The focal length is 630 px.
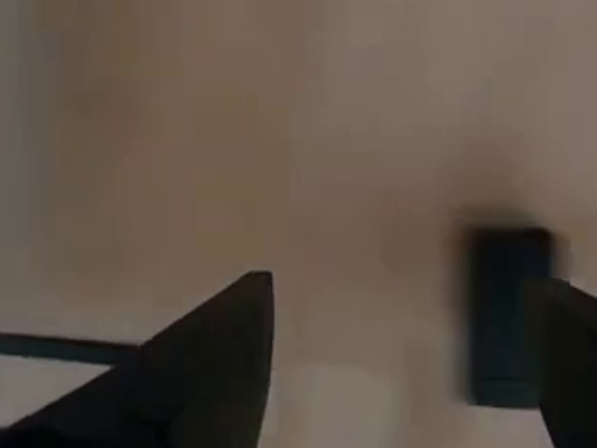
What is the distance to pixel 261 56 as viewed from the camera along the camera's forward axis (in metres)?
0.29

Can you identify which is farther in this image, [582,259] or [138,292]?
[138,292]

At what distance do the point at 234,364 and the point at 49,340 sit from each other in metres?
0.29

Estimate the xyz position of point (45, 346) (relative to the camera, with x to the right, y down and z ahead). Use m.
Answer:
(-0.132, 0.064, 0.341)

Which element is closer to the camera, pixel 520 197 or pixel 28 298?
pixel 520 197

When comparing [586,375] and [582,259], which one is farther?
[582,259]

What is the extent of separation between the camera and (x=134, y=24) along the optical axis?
30.9cm

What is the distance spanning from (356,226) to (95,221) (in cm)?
13.5

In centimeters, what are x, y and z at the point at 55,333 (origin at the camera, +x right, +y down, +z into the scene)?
(-12.7, 5.7, 33.9)

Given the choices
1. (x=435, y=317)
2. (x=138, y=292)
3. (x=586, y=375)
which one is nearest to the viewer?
(x=586, y=375)

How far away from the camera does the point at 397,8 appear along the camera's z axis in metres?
0.27

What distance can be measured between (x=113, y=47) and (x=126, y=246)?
0.10 metres

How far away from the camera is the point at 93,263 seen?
0.33 metres

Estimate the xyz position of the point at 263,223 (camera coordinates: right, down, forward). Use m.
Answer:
(-0.016, -0.001, 0.302)

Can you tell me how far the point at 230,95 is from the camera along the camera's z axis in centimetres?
30.0

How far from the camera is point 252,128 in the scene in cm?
29.9

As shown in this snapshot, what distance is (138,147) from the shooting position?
0.32 m

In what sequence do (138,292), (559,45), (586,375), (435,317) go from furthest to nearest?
(138,292), (435,317), (559,45), (586,375)

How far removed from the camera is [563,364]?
89 mm

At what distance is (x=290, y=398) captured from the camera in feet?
1.01

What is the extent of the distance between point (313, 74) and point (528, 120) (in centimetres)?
9.9

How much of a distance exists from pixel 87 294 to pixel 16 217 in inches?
2.22

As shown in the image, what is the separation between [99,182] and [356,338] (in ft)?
0.49
